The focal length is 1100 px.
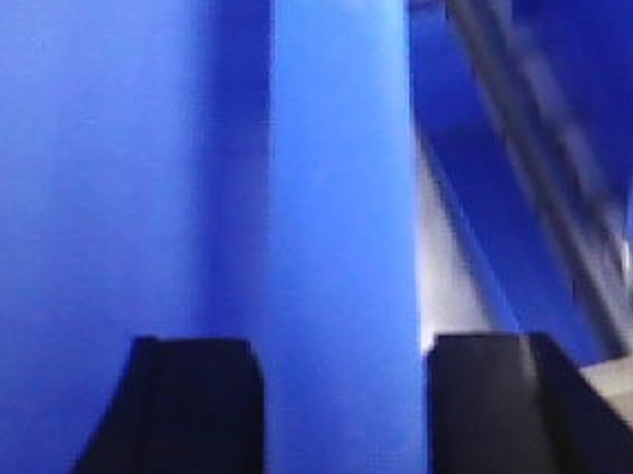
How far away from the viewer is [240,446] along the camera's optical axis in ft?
0.310

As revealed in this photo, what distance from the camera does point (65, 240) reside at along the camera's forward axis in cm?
27.6

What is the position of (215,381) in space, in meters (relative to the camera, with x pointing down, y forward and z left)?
(0.013, 0.102, 0.009)

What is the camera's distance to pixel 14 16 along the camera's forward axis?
0.298 meters

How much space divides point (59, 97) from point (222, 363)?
203mm

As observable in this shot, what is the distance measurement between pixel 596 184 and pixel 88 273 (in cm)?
21.0

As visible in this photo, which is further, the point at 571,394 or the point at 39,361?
the point at 39,361

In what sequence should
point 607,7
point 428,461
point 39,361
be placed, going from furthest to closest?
point 607,7 > point 39,361 > point 428,461

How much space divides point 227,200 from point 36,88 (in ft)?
0.194

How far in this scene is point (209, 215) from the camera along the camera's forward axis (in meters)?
0.292

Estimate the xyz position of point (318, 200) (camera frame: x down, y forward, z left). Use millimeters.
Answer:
(-4, 116, 0)

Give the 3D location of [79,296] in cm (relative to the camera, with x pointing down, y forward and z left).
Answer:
(1.4, 27.0, 5.7)

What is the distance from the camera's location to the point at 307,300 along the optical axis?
107mm

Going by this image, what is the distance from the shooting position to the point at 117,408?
3.90 inches

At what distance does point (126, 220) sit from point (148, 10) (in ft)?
0.208

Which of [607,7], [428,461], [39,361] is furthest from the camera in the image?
[607,7]

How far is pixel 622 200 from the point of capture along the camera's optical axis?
387mm

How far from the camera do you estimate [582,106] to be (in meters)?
0.415

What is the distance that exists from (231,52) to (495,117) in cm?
17.1

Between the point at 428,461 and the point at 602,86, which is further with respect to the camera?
the point at 602,86

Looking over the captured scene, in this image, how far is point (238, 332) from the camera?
29.4cm

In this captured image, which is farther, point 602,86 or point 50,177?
point 602,86
